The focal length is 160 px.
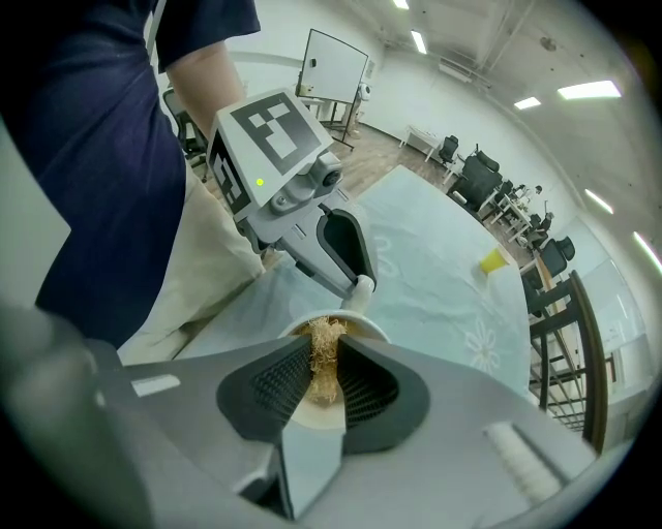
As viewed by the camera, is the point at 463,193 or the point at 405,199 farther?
the point at 463,193

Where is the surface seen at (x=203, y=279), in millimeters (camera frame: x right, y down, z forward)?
(-157, 23, 169)

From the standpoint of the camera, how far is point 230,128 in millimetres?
63

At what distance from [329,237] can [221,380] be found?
0.14 meters

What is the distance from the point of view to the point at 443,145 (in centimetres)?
371.5

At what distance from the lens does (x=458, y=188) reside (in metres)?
1.59

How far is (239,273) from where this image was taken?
0.21 meters

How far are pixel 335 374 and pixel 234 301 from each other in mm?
164

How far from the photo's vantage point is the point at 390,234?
0.34m

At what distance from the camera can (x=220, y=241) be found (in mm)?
182

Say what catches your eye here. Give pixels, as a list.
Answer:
- cup (333, 416)

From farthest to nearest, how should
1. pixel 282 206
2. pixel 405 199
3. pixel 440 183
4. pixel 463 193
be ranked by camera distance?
pixel 440 183
pixel 463 193
pixel 405 199
pixel 282 206

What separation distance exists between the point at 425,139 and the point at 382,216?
5.93m

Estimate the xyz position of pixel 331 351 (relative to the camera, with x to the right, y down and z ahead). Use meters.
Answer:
(0.003, 0.063, 0.100)

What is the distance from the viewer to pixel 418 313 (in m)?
0.25

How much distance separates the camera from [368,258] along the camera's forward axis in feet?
0.51

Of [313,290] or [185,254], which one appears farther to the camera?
[313,290]

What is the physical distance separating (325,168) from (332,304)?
177mm
